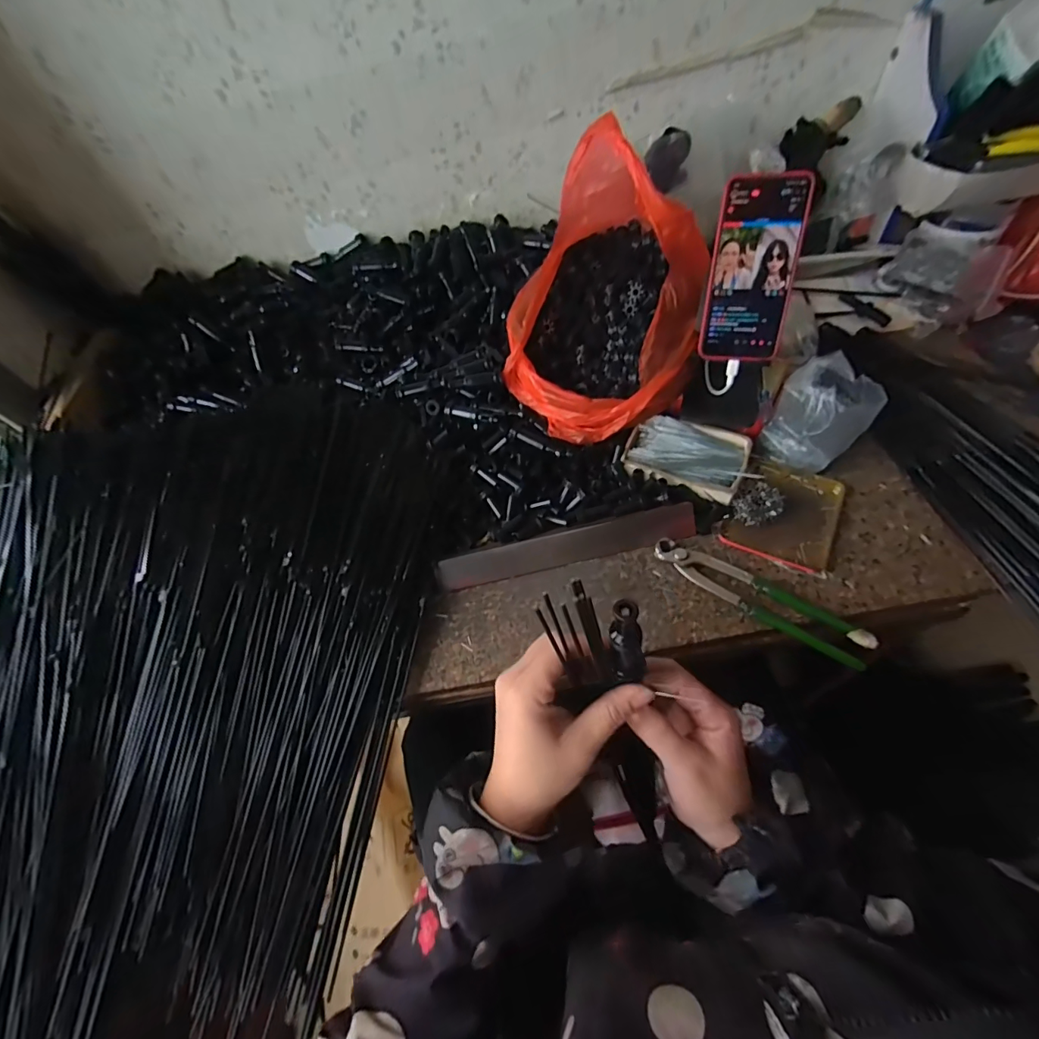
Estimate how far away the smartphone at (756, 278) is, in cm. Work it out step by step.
Edges: (773, 173), (735, 361)
Real size parallel to the image plane ≈ 19.0 cm
Size in pixels = √((773 - 735)² + (361 - 173)²) = 192 px
Focal length ≈ 450 px
Distance from the camera = focal length · real size / size in pixels = 450 · 19.0 / 192 = 44.5 cm
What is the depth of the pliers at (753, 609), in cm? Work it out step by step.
Edges: (658, 540), (868, 649)
Real size parallel to the image plane ≈ 22.5 cm
Size in pixels = √((868 - 658)² + (649 - 540)²) = 237 px
Distance from the camera = focal length · real size / size in pixels = 450 · 22.5 / 237 = 42.7 cm
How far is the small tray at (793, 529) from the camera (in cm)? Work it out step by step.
Edges: (720, 528), (832, 556)
Real size parallel to the image plane ≈ 12.4 cm
Size in pixels = √((832 - 720)² + (556 - 528)²) = 115 px
Distance from the camera = focal length · real size / size in pixels = 450 · 12.4 / 115 = 48.5 cm
